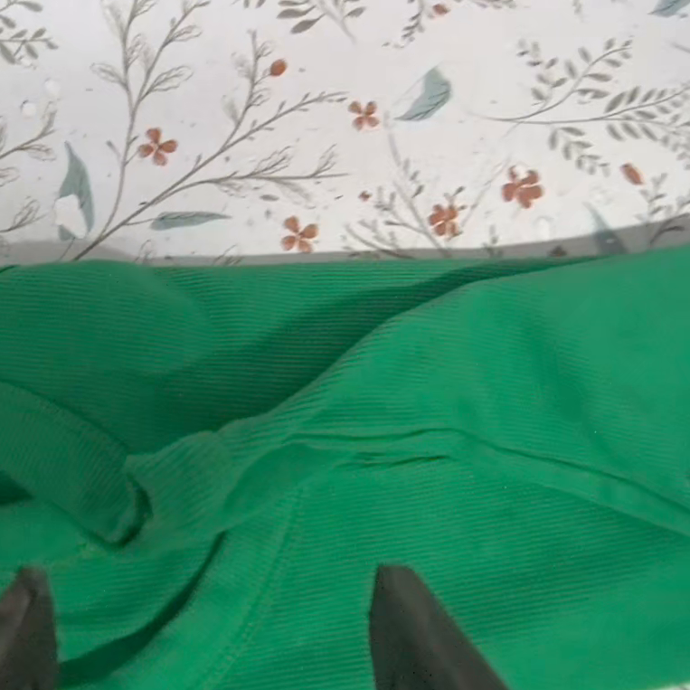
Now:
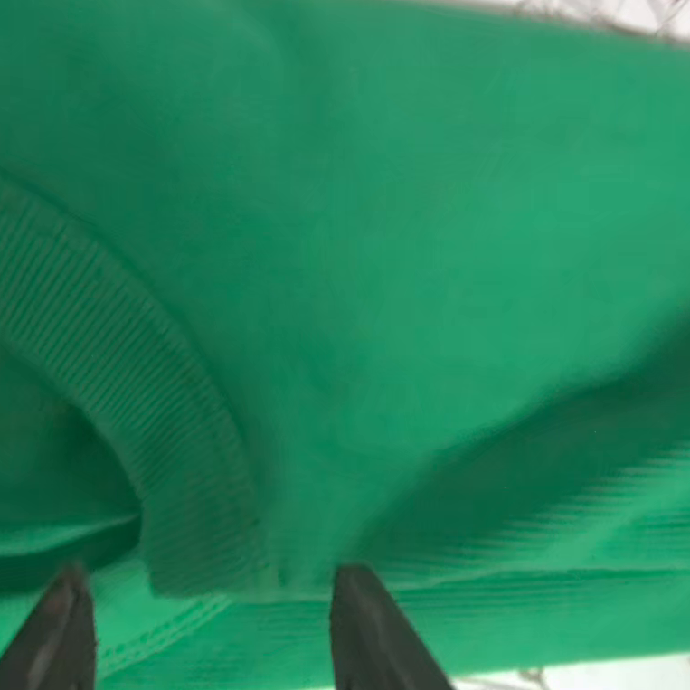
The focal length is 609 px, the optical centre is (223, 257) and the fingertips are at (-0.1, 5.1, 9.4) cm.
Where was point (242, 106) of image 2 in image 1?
[182, 342]
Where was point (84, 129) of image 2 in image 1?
[92, 368]
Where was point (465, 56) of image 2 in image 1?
[315, 293]
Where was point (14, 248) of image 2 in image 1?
[54, 443]
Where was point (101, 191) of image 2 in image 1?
[103, 403]
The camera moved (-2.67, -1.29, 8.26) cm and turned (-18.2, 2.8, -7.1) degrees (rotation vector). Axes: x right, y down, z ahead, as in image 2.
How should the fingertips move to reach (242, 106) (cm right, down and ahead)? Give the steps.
In image 1: (182, 342)
Lens distortion: small
Without the rotation = (182, 342) rotated by (18.2, -2.8, 7.1) degrees = (153, 139)
Parallax in x = 153 - 242 = -89 px
Pixels from centre = 153 - 223 = -70 px
Depth = (focal length * move right - pixels from centre * move ahead) / parallax = (609 * (-2.67) - (-70) * 8.26) / (-89) = (-1626.03 - (-578.2)) / (-89) = -1047.83 / (-89) = 11.8 cm
Right of the camera: about 0.4 cm
Down from the camera: about -2.7 cm
Offset = (right, down, depth) - fingertips = (0.4, -2.7, 11.8) - (-0.1, 5.1, 9.4) = (0.5, -7.8, 2.4) cm
Between the fingers? no
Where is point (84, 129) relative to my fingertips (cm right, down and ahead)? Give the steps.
In image 1: (92, 368)
Lens distortion: small, but non-square pixels can throw off triangulation
Depth by eye: about 11.3 cm
Right of the camera: about -2.6 cm
Down from the camera: about -2.2 cm
Offset = (right, down, depth) - fingertips = (-2.6, -2.2, 11.3) - (-0.1, 5.1, 9.4) = (-2.5, -7.3, 1.9) cm
Between the fingers? no
